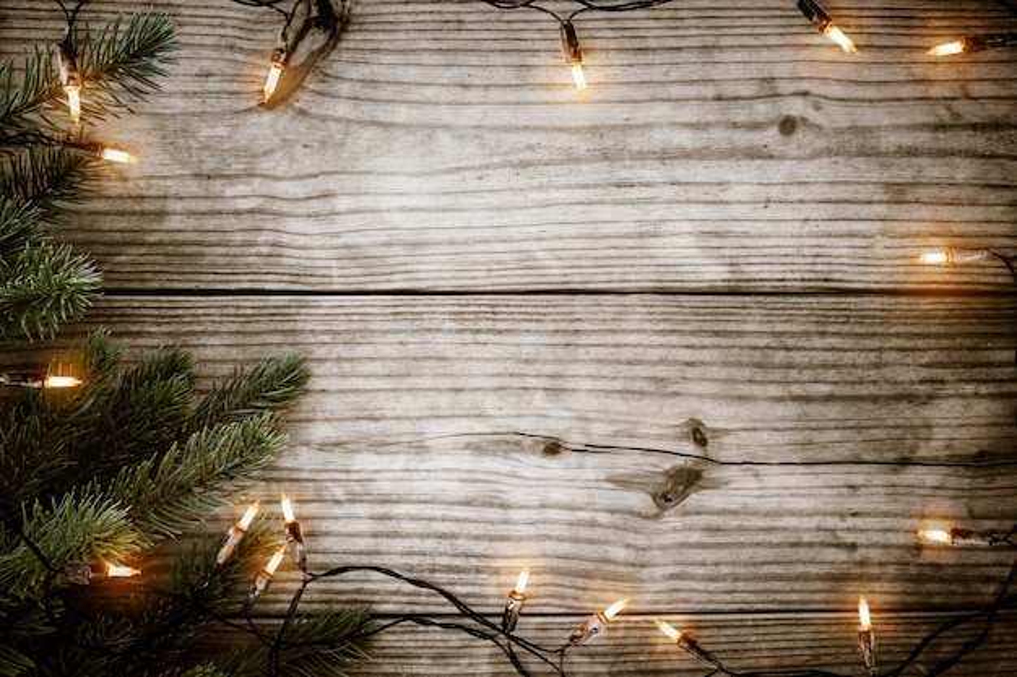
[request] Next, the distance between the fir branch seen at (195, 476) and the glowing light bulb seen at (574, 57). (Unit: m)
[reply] I'd say 0.289 m.
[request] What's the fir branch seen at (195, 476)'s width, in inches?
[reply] The fir branch seen at (195, 476): about 1.4 in.
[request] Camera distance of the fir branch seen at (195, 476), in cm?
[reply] Looks like 57.6 cm.
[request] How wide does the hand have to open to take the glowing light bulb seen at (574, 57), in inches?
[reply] Approximately 0.3 in.
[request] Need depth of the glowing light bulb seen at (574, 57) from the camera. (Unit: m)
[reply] It's roughly 0.645 m from the lens.
